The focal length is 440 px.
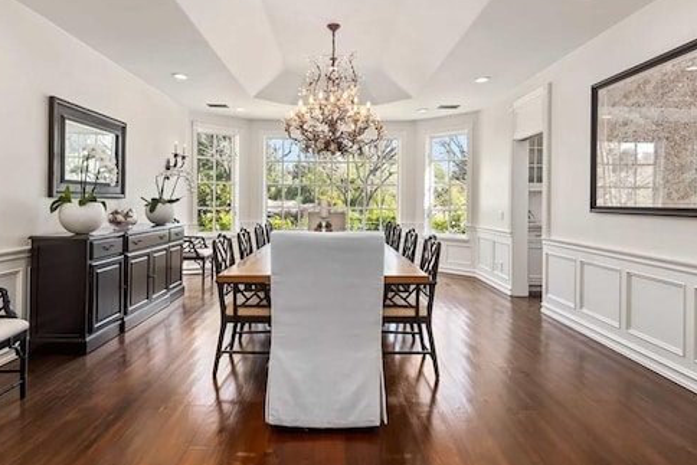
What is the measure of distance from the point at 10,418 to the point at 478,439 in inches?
97.0

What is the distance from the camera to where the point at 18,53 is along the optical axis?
305 cm

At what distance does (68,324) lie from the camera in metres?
3.31

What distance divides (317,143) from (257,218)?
3596mm

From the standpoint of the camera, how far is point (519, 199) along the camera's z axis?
5.70m

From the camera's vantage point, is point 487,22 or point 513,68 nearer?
point 487,22

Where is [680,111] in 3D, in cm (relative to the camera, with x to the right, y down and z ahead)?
(221, -81, 296)

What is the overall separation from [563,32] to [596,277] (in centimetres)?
213

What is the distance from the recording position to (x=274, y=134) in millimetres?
7371

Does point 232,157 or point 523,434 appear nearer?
point 523,434

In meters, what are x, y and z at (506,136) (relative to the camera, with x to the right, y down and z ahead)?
(2.11, -1.31, 5.88)

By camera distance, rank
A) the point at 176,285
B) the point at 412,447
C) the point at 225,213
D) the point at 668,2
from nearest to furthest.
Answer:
the point at 412,447, the point at 668,2, the point at 176,285, the point at 225,213

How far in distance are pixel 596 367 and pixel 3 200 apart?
446 cm

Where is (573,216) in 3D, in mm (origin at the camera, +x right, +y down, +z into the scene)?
(2179, -165, 4322)

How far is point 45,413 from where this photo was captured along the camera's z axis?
240 centimetres

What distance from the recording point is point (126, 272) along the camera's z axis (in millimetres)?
3860

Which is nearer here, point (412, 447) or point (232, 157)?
point (412, 447)

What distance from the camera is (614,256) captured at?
145 inches

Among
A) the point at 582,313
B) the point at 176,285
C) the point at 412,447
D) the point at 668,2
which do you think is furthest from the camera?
the point at 176,285

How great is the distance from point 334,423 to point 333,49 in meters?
4.09

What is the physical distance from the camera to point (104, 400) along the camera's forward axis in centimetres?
258

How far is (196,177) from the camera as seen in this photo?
6.83 m

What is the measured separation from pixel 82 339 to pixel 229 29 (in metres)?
3.04
